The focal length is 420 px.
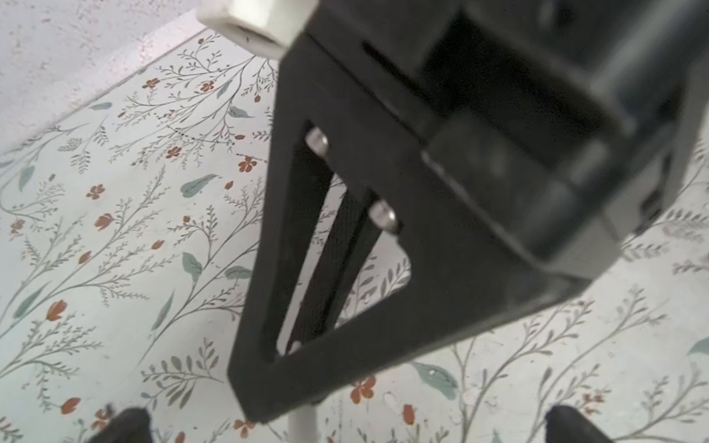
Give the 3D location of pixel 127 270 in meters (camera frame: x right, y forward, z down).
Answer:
(-0.171, 0.321, 0.033)

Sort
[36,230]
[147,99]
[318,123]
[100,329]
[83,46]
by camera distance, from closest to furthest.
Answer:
[318,123] → [100,329] → [36,230] → [147,99] → [83,46]

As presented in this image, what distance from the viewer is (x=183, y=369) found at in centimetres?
27.0

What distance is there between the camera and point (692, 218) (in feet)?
0.86

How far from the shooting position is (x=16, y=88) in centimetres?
45.4

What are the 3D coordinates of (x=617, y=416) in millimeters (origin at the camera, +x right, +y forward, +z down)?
(129, 215, 89)

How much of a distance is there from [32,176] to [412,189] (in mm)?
469

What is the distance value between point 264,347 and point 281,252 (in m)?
0.02

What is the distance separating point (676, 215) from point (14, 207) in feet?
1.73

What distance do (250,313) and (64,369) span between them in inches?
10.06

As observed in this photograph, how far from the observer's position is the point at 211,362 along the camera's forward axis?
0.883 feet

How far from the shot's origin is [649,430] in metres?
0.21

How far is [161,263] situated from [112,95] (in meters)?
0.25

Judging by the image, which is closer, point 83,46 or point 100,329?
point 100,329

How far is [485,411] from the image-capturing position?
22.7cm

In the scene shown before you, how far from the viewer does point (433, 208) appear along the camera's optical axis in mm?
64

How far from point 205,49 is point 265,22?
0.41m

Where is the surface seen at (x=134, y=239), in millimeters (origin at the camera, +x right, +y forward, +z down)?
(-176, 337, 12)

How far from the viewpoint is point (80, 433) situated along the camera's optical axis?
0.26 meters

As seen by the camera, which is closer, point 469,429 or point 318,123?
point 318,123

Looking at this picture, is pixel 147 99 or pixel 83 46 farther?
pixel 83 46

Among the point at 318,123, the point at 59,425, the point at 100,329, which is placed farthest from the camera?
the point at 100,329

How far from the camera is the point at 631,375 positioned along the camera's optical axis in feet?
0.73
